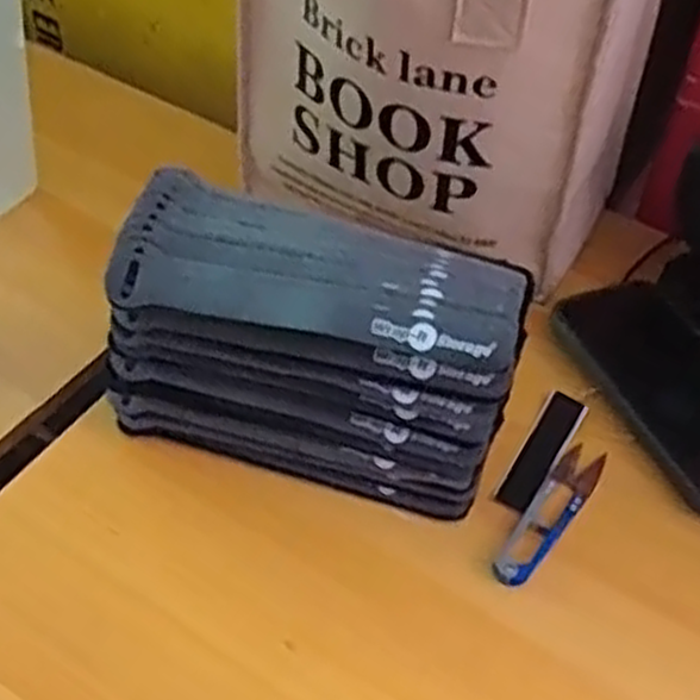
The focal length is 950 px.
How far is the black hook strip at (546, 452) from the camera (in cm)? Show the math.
Edges: (570, 397), (510, 509)
Actual size ~ 7.0 cm
Apparent size = sqrt((570 - 510)**2 + (509 - 397)**2) = 127 px
Distance = focal length * actual size / apparent size = 950 * 7.0 / 127 = 52.4 cm
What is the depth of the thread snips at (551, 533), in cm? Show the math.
Edges: (605, 453), (508, 586)
Actual size ~ 8.7 cm
Apparent size = sqrt((605 - 508)**2 + (586 - 453)**2) = 165 px
Distance = focal length * actual size / apparent size = 950 * 8.7 / 165 = 50.1 cm
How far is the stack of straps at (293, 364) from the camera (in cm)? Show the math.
Edges: (104, 285), (506, 405)
Actual size ~ 22.2 cm
Apparent size = sqrt((506 - 104)**2 + (405 - 285)**2) = 420 px
Distance = focal length * actual size / apparent size = 950 * 22.2 / 420 = 50.2 cm
